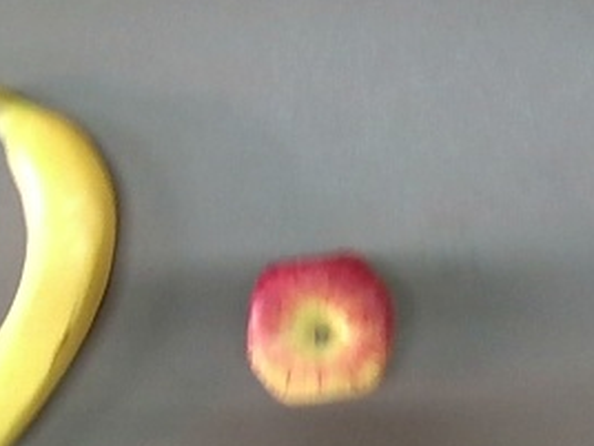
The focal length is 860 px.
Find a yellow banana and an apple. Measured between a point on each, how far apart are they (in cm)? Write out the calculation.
Yellow banana: at (54, 158), depth ≈ 40.6 cm
Apple: at (320, 309), depth ≈ 37.8 cm
Offset in the image plane ≈ 14.6 cm
Depth offset = 40.6 - 37.8 = 2.8 cm
Distance = sqrt(offset in the image plane^2 + depth offset^2) = sqrt(14.6^2 + 2.8^2) = 14.9 cm
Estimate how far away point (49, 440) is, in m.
0.436
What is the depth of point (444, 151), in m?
0.425
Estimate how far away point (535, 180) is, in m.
0.426
